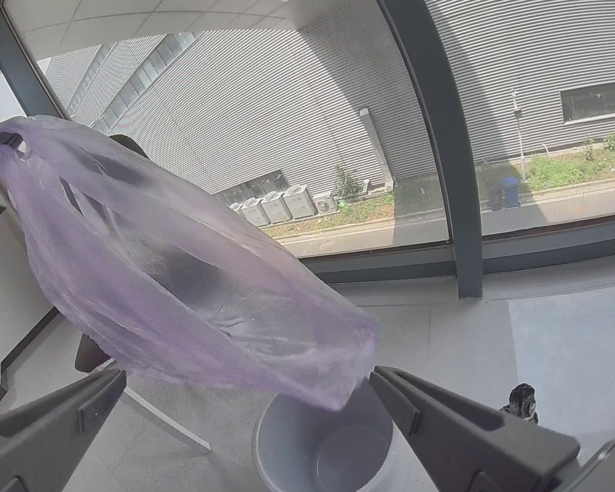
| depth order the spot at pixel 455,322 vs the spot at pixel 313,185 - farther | the spot at pixel 313,185 |
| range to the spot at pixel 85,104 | 82.9 centimeters |
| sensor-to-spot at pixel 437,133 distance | 47.1 centimeters |
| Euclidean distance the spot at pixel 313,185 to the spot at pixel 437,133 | 41.2 centimeters |
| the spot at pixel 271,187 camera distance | 85.8 centimeters |
